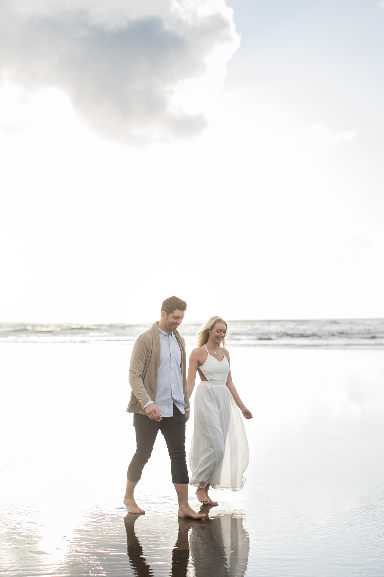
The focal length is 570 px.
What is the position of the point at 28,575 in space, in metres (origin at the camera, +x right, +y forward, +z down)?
(-0.99, 3.34, 1.73)

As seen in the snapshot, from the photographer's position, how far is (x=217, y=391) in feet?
17.4

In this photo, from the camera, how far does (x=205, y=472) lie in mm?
5050

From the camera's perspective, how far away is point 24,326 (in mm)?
63324

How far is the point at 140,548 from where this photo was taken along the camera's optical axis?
3856mm

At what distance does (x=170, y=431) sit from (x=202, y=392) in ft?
2.10

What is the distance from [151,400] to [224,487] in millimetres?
1185

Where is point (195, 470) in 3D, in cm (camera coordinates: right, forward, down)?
(3, 512, 165)

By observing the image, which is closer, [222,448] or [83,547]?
[83,547]

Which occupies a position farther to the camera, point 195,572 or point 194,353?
point 194,353

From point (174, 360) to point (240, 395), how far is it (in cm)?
659

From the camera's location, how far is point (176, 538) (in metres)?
4.08

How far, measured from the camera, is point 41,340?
35792 mm

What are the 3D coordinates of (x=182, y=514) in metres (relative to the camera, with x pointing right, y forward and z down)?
(-0.08, 4.55, 1.83)

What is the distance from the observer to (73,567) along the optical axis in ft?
11.4

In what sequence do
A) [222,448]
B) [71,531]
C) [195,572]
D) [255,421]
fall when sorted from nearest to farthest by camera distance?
[195,572] → [71,531] → [222,448] → [255,421]

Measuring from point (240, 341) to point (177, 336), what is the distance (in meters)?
30.8

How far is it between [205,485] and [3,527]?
70.2 inches

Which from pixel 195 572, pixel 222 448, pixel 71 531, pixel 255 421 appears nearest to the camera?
pixel 195 572

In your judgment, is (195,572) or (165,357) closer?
(195,572)

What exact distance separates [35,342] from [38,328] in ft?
85.9

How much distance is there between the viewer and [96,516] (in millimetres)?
4524

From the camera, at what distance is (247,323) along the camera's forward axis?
64853mm
